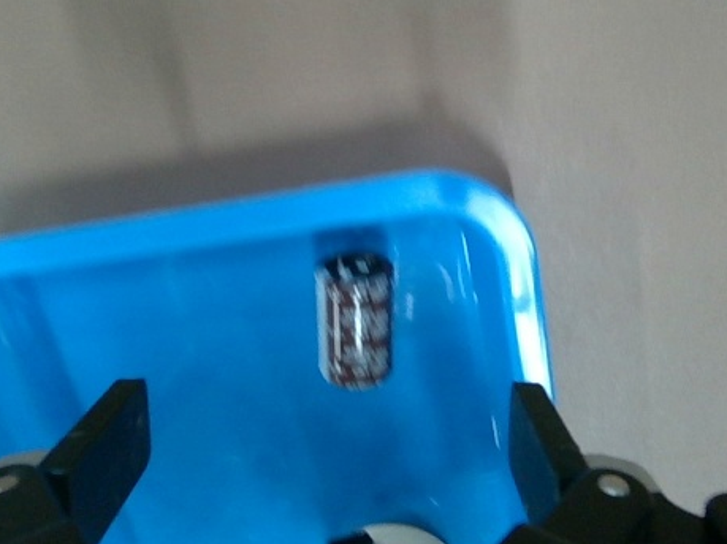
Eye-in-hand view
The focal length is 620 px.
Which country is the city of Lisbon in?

Portugal

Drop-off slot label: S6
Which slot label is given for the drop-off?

The drop-off slot label is S6.

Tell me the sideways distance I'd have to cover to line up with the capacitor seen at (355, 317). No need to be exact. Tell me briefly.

6mm right, approximately.

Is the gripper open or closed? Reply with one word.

Open

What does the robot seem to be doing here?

It seems to be getting ready to pick up an item from the blue tray.

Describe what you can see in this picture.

A shiny blue plastic tray sits on a pale greyish-beige surface, with a small dark brown cylinder with light markings inside it. Black gripper fingers come in from the lower left and lower right, and part of a white and black object shows at the bottom edge.

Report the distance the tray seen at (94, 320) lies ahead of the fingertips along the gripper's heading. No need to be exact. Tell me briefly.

About 110mm, forward only.

